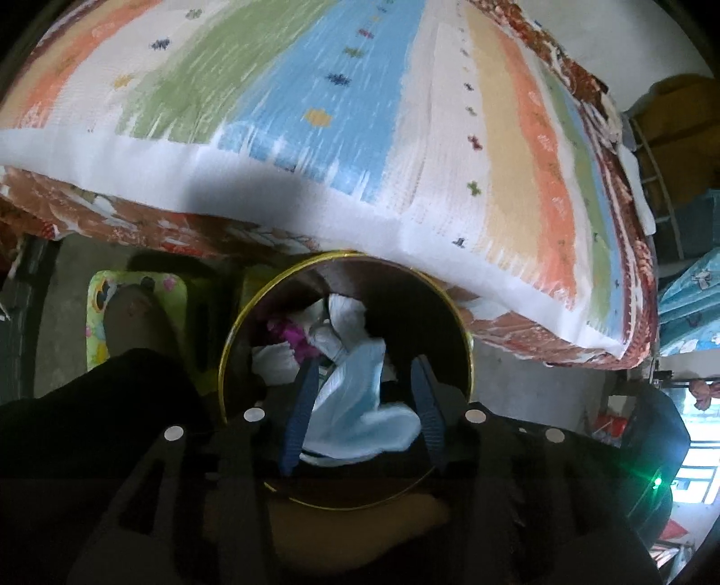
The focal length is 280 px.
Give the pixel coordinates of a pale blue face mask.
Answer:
(360,405)

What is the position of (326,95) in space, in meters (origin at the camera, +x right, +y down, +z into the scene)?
(-0.030, -0.161, 0.176)

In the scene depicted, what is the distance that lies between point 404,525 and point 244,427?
30.2 centimetres

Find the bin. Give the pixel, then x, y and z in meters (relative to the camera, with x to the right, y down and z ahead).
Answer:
[454, 317], at (0.091, 0.020, 0.269)

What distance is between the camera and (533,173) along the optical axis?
284 millimetres

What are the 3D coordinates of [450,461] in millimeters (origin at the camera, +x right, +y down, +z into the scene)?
(24, 45, 64)

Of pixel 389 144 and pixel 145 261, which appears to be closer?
pixel 389 144

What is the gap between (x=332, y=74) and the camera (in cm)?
18.1

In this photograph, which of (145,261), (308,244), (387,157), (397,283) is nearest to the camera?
(387,157)

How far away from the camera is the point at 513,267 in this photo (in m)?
0.251

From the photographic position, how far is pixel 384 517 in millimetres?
244

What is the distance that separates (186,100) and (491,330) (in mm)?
434

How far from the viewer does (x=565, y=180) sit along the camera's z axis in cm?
34.5

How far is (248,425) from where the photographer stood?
0.072 meters

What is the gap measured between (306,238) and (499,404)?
1094 millimetres

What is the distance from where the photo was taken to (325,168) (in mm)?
172

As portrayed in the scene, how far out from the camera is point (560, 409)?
119.9 centimetres

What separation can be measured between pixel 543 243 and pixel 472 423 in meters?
0.283

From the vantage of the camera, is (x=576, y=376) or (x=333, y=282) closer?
(x=333, y=282)
